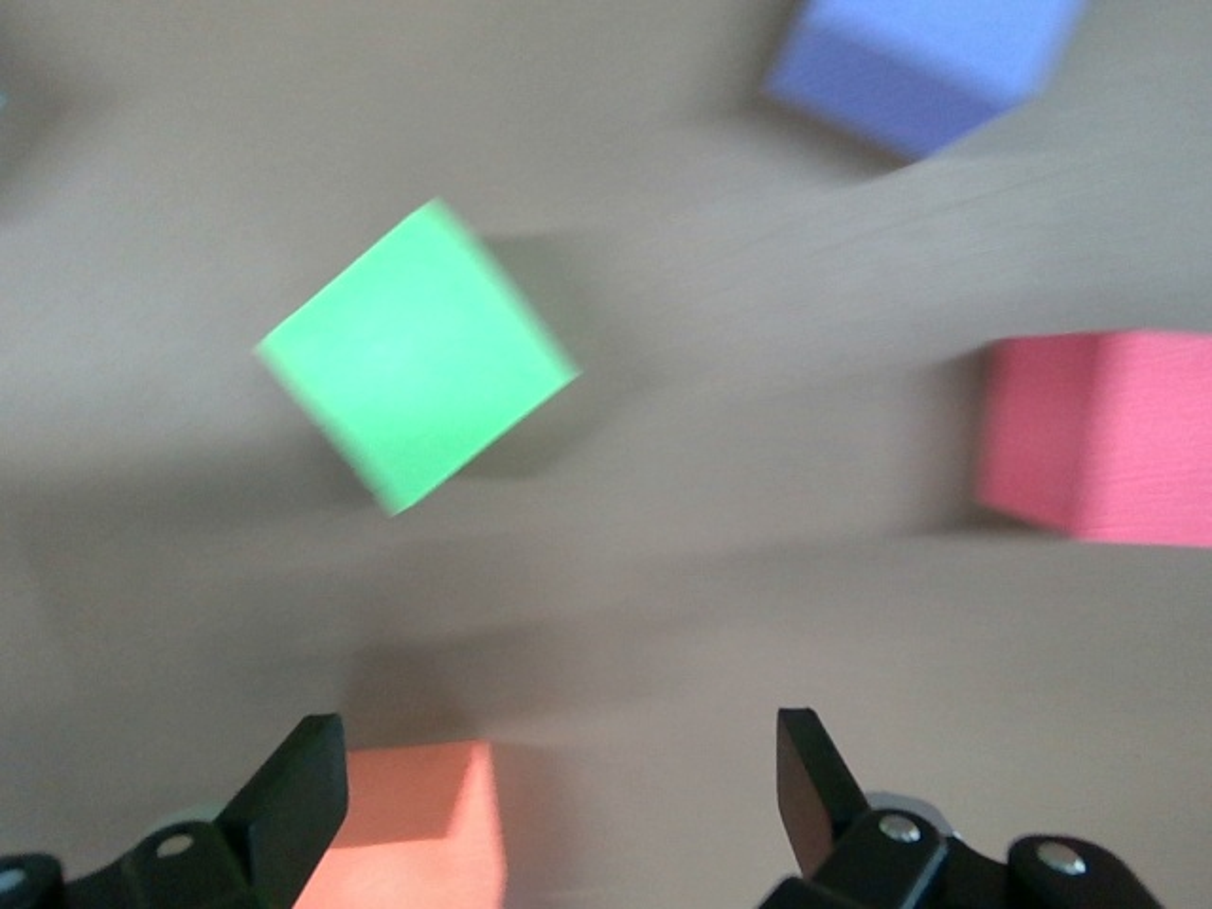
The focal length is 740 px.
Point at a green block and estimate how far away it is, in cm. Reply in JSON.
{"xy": [419, 355], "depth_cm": 20.3}
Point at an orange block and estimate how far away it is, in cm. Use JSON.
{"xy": [419, 841], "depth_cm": 21.7}
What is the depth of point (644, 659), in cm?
27.6
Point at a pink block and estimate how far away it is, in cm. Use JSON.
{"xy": [1095, 445], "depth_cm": 21.3}
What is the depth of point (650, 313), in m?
0.259
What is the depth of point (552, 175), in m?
0.252
